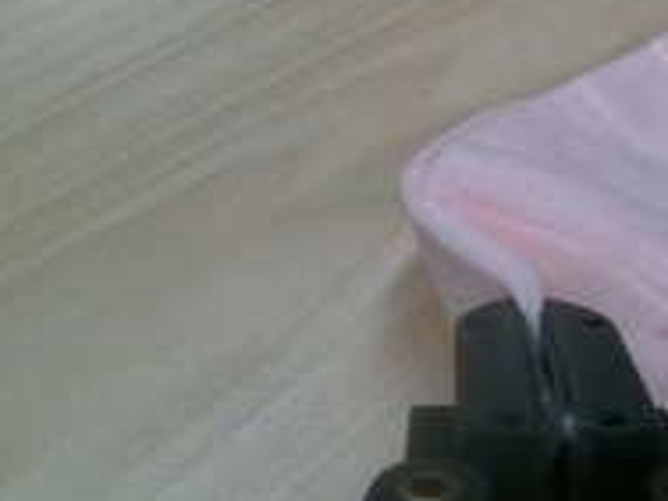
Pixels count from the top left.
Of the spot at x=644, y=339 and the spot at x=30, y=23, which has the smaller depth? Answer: the spot at x=644, y=339
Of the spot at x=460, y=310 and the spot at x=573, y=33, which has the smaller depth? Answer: the spot at x=460, y=310
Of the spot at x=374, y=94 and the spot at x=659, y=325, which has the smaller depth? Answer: the spot at x=659, y=325
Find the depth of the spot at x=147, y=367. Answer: 136 mm
